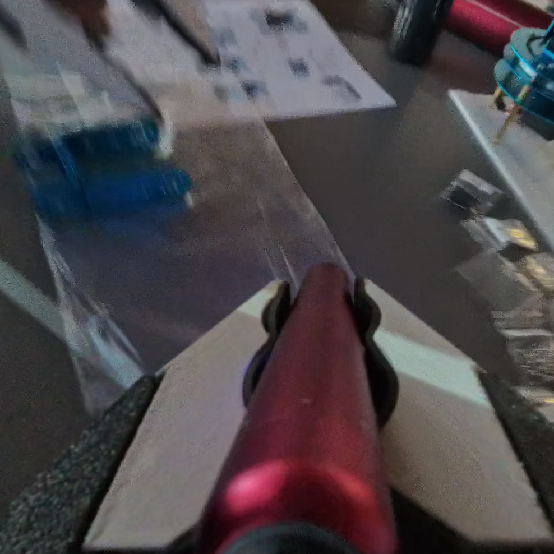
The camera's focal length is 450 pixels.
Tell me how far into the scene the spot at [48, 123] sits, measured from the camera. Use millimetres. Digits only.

358

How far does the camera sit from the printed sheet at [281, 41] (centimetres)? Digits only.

50.4

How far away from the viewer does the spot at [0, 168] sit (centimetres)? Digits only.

32.0

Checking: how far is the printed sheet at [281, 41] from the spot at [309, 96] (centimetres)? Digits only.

9.5

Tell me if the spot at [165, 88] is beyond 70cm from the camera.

No

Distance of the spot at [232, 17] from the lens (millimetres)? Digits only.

515

